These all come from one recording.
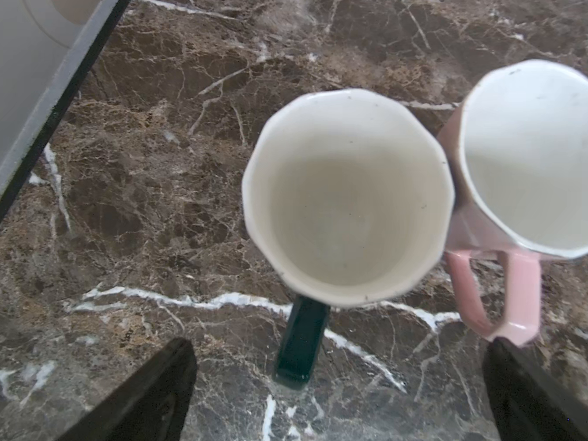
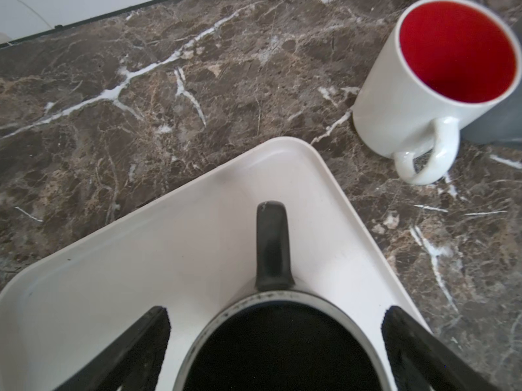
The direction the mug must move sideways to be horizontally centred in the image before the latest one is left.
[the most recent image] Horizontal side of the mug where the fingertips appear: left
